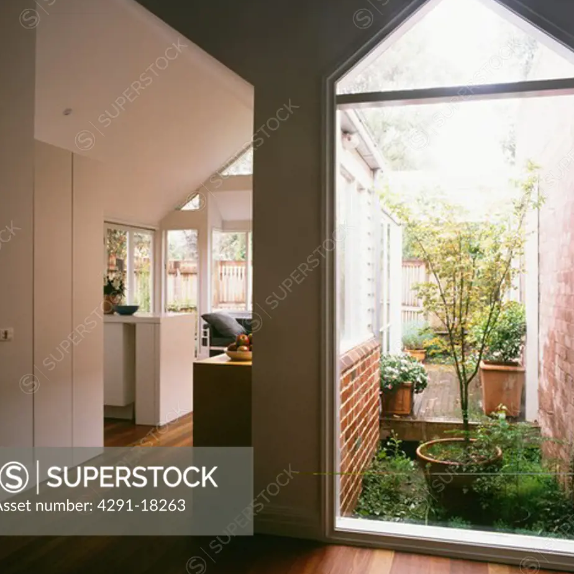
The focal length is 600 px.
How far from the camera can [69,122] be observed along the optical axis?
626 centimetres

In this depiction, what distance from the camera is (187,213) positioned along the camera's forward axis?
32.0 ft

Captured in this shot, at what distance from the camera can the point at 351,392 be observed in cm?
379

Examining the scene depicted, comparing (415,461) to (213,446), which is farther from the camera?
(415,461)

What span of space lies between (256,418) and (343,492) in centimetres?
95

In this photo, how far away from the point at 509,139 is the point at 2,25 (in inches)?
158

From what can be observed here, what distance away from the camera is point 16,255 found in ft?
11.7

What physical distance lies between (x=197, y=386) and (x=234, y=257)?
6930 millimetres

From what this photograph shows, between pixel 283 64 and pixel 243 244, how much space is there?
7.26 m

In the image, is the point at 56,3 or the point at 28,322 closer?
the point at 28,322

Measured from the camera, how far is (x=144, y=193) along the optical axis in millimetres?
8713

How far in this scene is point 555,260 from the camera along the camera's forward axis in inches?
153

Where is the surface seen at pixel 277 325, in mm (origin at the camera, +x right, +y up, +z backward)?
(-44, -192, -2960)

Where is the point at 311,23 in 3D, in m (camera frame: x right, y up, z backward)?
(0.12, 1.30, -2.92)

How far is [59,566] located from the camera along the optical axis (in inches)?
105

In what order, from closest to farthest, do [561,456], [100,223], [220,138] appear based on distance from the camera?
[561,456]
[100,223]
[220,138]

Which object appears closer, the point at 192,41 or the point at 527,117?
the point at 192,41

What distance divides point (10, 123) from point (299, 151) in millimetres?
1802

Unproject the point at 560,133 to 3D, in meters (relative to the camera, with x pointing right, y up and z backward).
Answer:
(1.73, 0.97, -3.72)

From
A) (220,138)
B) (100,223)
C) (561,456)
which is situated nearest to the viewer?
(561,456)

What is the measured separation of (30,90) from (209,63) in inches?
50.3

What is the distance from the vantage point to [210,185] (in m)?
9.67

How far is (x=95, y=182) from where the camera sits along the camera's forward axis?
168 inches
